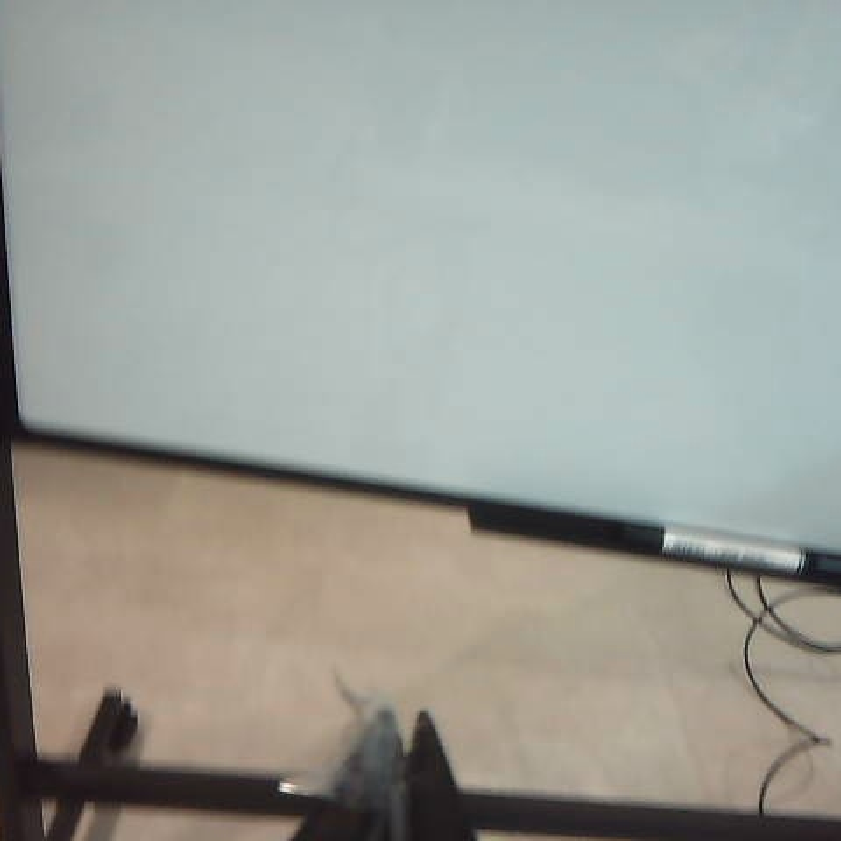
the whiteboard at pixel [631, 261] horizontal side vs hand: right
the whiteboard at pixel [631, 261] distance along gripper axis: 15.1 inches
